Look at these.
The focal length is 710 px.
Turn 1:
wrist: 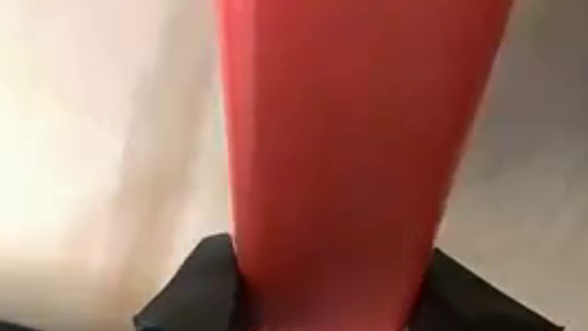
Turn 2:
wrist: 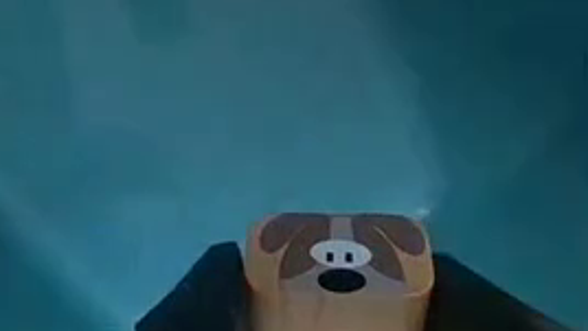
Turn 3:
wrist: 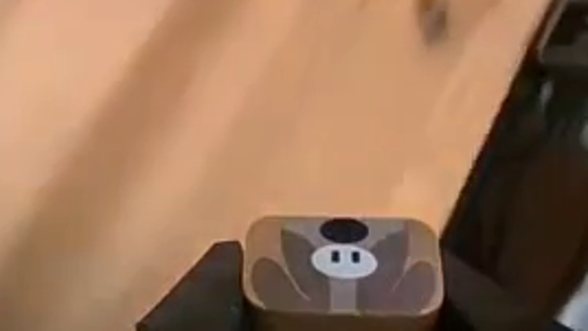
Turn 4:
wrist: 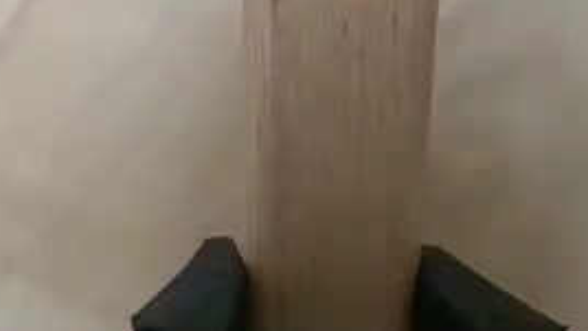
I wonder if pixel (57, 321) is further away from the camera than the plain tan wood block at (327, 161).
Yes.

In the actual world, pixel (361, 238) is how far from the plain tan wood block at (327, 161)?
1.2 centimeters.

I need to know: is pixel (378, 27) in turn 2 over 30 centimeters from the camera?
No.

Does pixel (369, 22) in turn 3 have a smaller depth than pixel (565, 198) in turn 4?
No.

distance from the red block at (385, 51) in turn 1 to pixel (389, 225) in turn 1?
2.4 centimeters.

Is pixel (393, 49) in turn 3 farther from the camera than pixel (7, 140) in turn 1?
Yes.

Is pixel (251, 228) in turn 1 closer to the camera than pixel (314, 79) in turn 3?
Yes.

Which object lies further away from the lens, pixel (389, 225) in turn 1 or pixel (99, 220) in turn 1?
Pixel (99, 220) in turn 1.

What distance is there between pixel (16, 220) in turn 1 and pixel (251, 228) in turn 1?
7.7 centimeters.

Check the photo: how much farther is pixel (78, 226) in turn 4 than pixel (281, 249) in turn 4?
2.6 centimeters.

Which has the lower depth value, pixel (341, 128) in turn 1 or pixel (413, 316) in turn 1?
Pixel (341, 128) in turn 1.

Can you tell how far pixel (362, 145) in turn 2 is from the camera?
21.6 centimeters.

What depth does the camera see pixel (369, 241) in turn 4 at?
9.7 centimeters.

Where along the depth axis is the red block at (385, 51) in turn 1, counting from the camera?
5.9 centimeters.

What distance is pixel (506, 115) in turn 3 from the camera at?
38.3 centimeters.

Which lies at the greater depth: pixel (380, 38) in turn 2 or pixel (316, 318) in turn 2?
Pixel (380, 38) in turn 2.

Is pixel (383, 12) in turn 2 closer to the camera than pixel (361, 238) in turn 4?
No.

